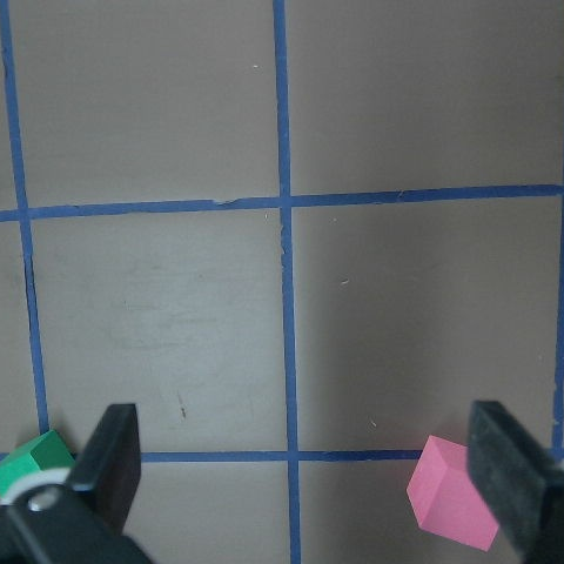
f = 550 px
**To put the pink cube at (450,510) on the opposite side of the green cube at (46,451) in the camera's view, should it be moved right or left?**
Left.

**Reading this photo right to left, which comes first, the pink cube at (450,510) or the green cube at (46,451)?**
The pink cube.

